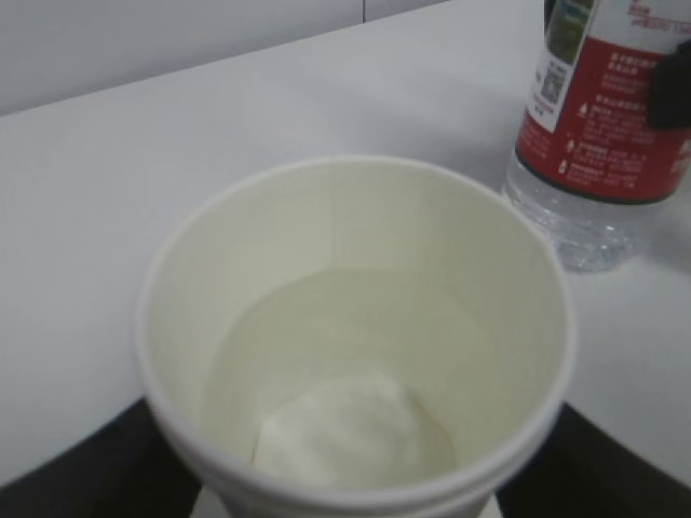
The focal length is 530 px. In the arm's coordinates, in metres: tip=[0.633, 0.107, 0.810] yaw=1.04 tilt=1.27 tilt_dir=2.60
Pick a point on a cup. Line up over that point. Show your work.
Cup: pixel (296, 221)
Going straight down, the gripper lands at: (350, 461)
Error right in the image ~ -0.014 m
Error up in the image ~ 0.016 m
Image right, in the arm's axes = (cos(yaw), sin(yaw)) = (cos(1.04), sin(1.04)) = (0.506, 0.862)
Image up, in the arm's axes = (-sin(yaw), cos(yaw)) = (-0.862, 0.506)
Move = error right * image right + error up * image up = -0.014 * (0.506, 0.862) + 0.016 * (-0.862, 0.506) = (-0.021, -0.004) m
New position = tip + move = (0.633, 0.107) + (-0.021, -0.004) = (0.612, 0.103) m
Distance to move = sqrt((-0.021)**2 + (-0.004)**2) = 0.021 m
Lined up before the move (within 0.02 m)? 0.021 >= 0.02, so no
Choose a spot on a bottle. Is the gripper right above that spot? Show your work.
Bottle: pixel (594, 175)
Going straight down, the gripper lands at: (350, 461)
Error right in the image ~ 0.083 m
Error up in the image ~ 0.084 m
Image right, in the arm's axes = (cos(yaw), sin(yaw)) = (cos(1.04), sin(1.04)) = (0.506, 0.862)
Image up, in the arm's axes = (-sin(yaw), cos(yaw)) = (-0.862, 0.506)
Move = error right * image right + error up * image up = 0.083 * (0.506, 0.862) + 0.084 * (-0.862, 0.506) = (-0.030, 0.114) m
New position = tip + move = (0.633, 0.107) + (-0.030, 0.114) = (0.603, 0.221) m
Distance to move = sqrt((-0.030)**2 + 0.114**2) = 0.118 m
Lined up (within 0.02 m)? 0.118 >= 0.02, so no
